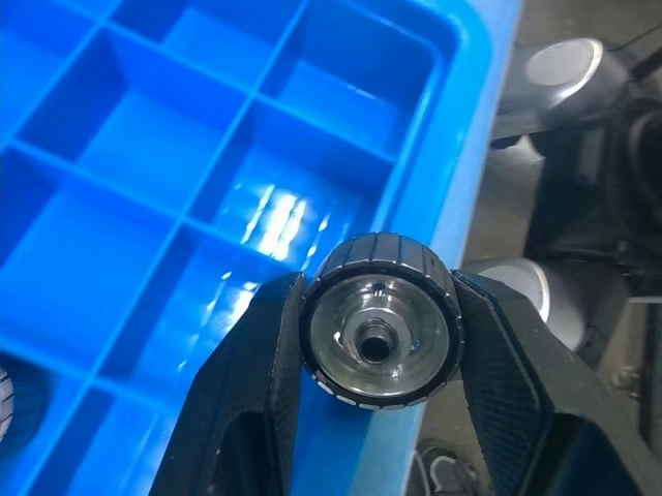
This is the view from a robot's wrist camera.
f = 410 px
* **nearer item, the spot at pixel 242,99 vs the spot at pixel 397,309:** The spot at pixel 397,309.
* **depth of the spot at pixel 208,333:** 141 mm.
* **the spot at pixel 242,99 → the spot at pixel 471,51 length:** 86 mm.
